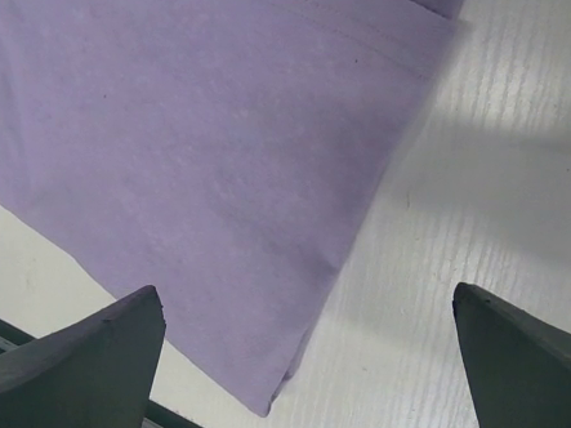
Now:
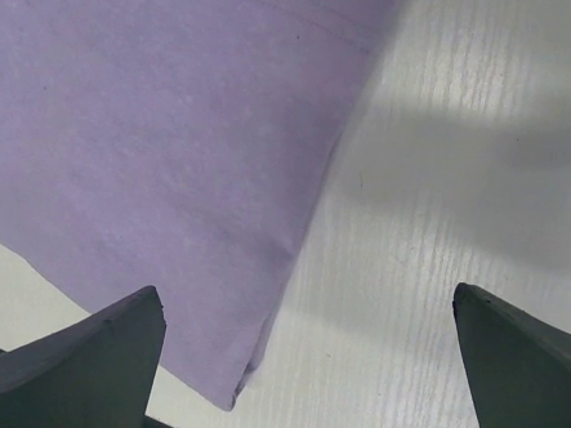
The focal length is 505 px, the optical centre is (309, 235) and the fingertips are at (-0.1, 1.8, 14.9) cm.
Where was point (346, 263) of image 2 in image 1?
[388, 278]
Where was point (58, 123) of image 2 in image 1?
[115, 129]
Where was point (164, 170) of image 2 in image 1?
[215, 181]
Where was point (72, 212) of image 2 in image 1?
[123, 215]
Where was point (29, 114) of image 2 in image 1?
[87, 119]
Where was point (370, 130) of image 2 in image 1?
[421, 148]
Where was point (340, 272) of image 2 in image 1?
[382, 287]
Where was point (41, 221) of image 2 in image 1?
[92, 222]
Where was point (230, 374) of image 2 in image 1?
[268, 381]
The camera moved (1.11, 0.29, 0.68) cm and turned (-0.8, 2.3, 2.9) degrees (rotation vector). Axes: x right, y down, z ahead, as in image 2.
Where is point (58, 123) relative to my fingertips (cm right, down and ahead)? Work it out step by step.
Same point in image 1: (115, 129)
Lens distortion: small
With the camera's turn undone = (115, 129) rotated by (0.8, -2.3, -2.9) degrees = (85, 130)
Shift in x = 85 − 58 = 27 px
Pixels from centre = 85 − 309 = -224 px
Depth = (focal length × move right − pixels from centre × move ahead) / shift = (505 × 1.11 − (-224) × 0.68) / 27 = (560.55 − (-152.32)) / 27 = 712.87 / 27 = 26.4 cm
Right of the camera = (x − centre x) × depth / focal length = (58 − 309) × 26.4 / 505 = -13.1 cm
Down from the camera = (y − centre y) × depth / focal length = (123 − 235) × 26.4 / 505 = -5.9 cm
Offset = (right, down, depth) − fingertips = (-13.1, -5.9, 26.4) − (-0.1, 1.8, 14.9) = (-13.0, -7.7, 11.5) cm
If I closed now, would that point be between the fingertips? no
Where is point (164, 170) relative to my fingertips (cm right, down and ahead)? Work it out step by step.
Same point in image 1: (215, 181)
Lens distortion: small
With the camera's turn undone = (215, 181) rotated by (0.8, -2.3, -2.9) degrees = (191, 179)
Shift in x = 191 − 164 = 27 px
Pixels from centre = 191 − 309 = -118 px
Depth = (focal length × move right − pixels from centre × move ahead) / shift = (505 × 1.11 − (-118) × 0.68) / 27 = (560.55 − (-80.24)) / 27 = 640.79 / 27 = 23.7 cm
Right of the camera = (x − centre x) × depth / focal length = (164 − 309) × 23.7 / 505 = -6.8 cm
Down from the camera = (y − centre y) × depth / focal length = (170 − 235) × 23.7 / 505 = -3.1 cm
Offset = (right, down, depth) − fingertips = (-6.8, -3.1, 23.7) − (-0.1, 1.8, 14.9) = (-6.7, -4.9, 8.8) cm
If I closed now, would that point be between the fingertips? no
